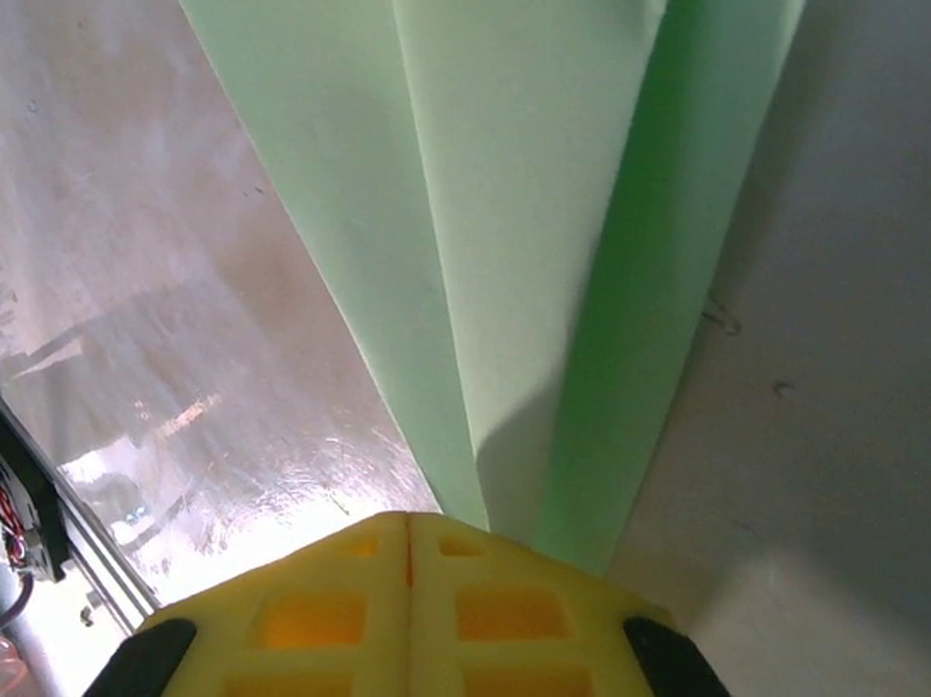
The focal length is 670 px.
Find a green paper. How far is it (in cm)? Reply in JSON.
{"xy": [730, 26], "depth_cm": 5.7}
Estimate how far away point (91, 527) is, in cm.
29.2
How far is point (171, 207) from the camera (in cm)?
14.2
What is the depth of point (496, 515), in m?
0.095
